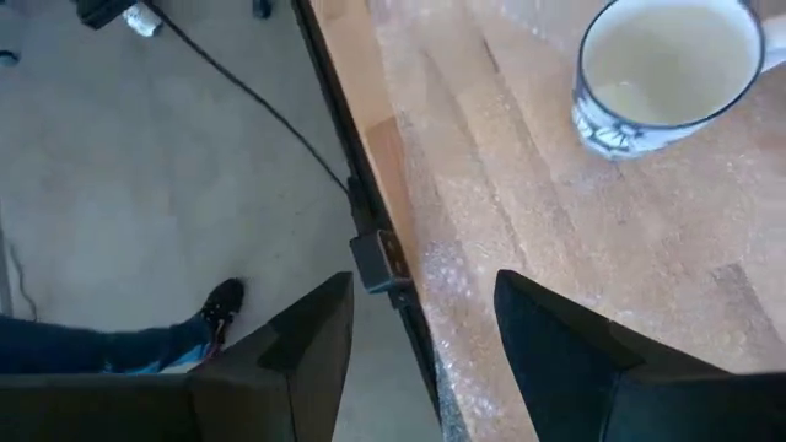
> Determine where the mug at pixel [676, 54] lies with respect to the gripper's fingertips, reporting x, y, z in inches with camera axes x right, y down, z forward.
(6.1, -4.6, 4.7)
